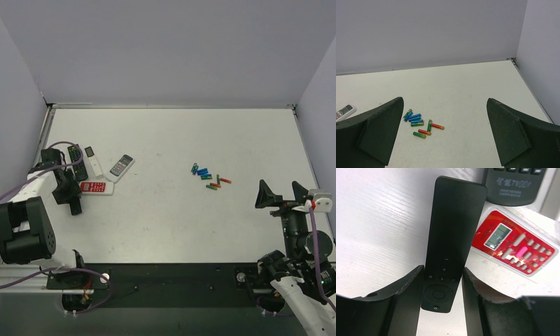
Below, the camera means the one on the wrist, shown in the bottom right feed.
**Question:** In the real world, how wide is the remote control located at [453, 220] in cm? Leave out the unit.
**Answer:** 3.8

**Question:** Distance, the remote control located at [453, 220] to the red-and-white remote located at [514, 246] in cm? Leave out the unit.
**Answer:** 8.0

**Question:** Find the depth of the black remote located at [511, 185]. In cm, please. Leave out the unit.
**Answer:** 10.9

